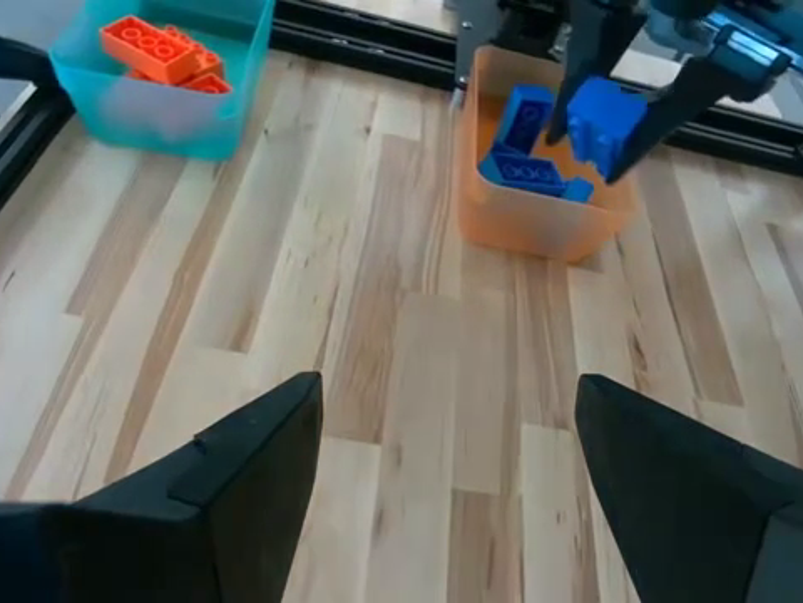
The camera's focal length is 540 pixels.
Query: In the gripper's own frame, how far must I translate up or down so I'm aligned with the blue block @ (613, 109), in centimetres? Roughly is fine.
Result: up 6
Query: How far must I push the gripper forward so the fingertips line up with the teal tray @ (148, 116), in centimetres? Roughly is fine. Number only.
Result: 32
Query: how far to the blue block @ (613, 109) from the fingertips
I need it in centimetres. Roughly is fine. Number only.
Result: 25
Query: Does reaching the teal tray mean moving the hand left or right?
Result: left
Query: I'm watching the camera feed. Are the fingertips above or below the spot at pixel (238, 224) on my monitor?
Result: below
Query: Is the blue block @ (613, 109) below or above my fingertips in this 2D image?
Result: above
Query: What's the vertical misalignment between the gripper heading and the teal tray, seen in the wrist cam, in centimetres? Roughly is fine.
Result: up 5
